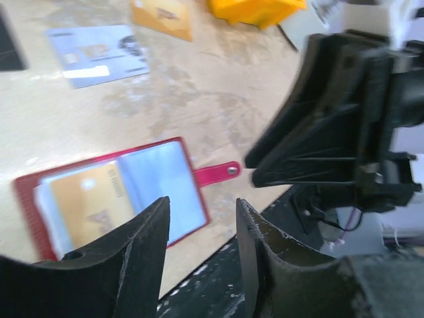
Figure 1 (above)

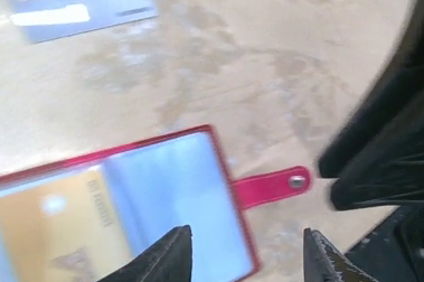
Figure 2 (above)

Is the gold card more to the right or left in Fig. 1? Left
